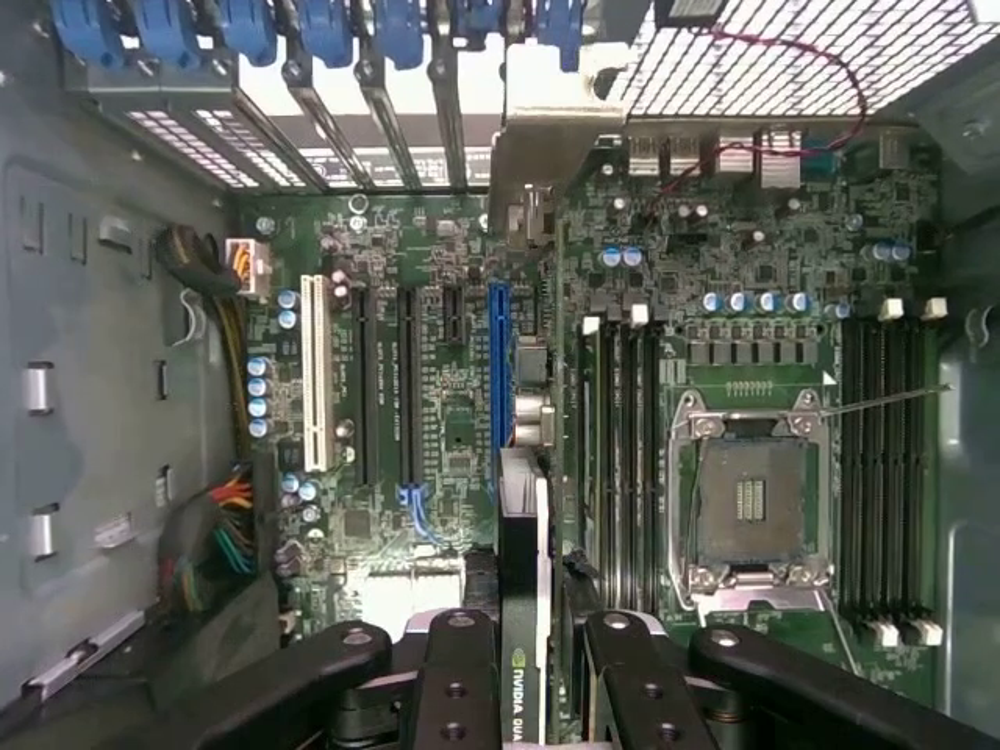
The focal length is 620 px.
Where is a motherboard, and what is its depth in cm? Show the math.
Position in the image: (699, 347)
Opposite edges: (252, 423), (933, 423)
Size in the image = 933 - 252 = 681 px
True size ≈ 31.4 cm
Depth = focal length × true size / size in the image = 620 × 31.4 / 681 = 28.6 cm
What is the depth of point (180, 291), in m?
0.23
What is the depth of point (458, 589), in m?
0.28
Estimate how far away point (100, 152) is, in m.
0.18
